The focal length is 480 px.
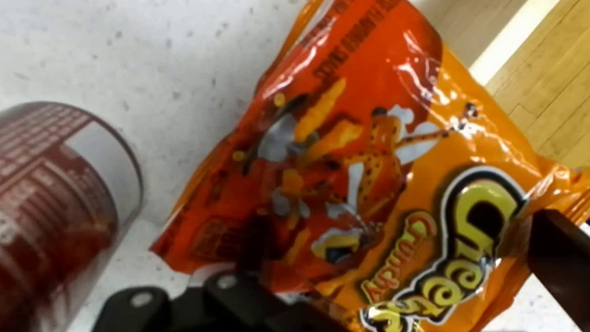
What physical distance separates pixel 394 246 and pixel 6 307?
9.9 centimetres

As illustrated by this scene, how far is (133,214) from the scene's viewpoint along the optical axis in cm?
16.5

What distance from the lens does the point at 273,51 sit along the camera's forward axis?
0.162 metres

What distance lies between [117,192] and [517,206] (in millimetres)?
120

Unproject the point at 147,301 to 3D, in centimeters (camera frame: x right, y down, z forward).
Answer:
(-3.2, 3.0, 10.6)

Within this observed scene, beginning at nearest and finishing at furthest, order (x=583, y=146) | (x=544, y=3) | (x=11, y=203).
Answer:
(x=11, y=203)
(x=544, y=3)
(x=583, y=146)

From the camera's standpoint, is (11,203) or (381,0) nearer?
(11,203)

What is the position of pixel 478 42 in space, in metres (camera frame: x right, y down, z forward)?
(0.091, -0.061, 0.236)

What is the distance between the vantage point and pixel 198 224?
0.477ft

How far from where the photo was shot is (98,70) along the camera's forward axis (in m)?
0.162

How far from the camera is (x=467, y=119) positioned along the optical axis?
0.440ft

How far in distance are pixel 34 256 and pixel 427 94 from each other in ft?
0.338

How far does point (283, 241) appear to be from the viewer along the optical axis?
0.472 ft

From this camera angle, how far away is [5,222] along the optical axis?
10.0 centimetres

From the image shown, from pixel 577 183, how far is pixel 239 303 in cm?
11.0

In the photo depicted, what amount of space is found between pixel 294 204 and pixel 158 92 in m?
0.063

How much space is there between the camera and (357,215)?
0.141 meters

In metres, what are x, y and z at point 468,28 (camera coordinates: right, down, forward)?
(0.094, -0.074, 0.260)

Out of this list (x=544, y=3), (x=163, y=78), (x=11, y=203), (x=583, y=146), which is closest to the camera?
(x=11, y=203)

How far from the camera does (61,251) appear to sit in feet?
0.364

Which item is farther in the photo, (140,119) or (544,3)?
(544,3)

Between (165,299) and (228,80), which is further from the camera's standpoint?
(228,80)

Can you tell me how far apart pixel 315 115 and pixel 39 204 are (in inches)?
2.80
